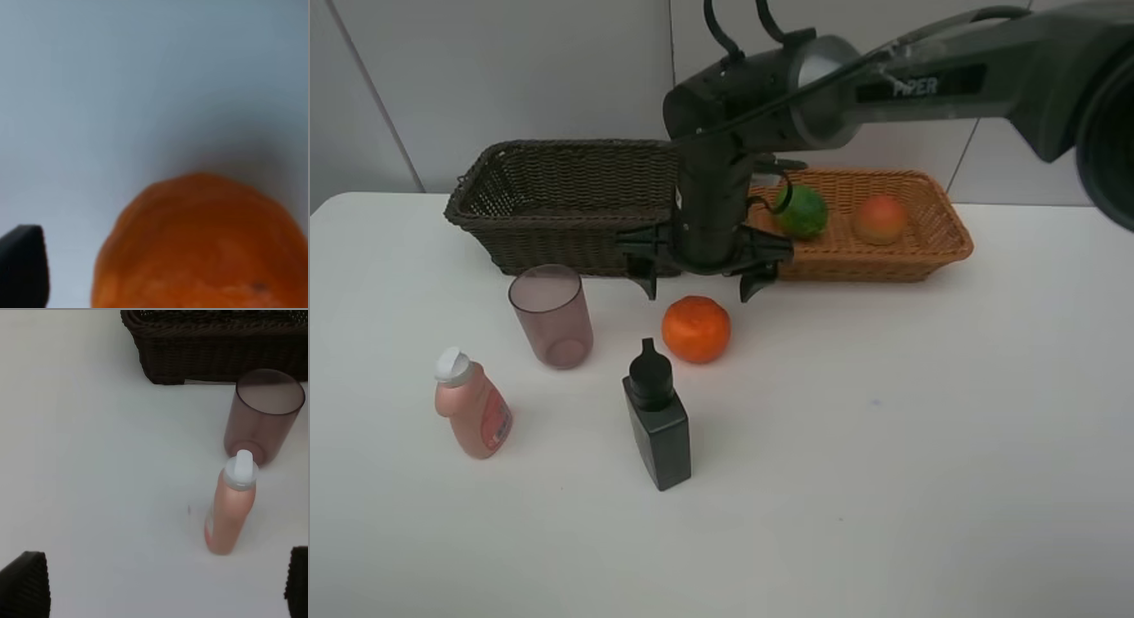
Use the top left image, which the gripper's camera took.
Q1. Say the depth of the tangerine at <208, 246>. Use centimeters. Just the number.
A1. 12.8

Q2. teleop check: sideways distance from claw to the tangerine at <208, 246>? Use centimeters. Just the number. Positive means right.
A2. -0.3

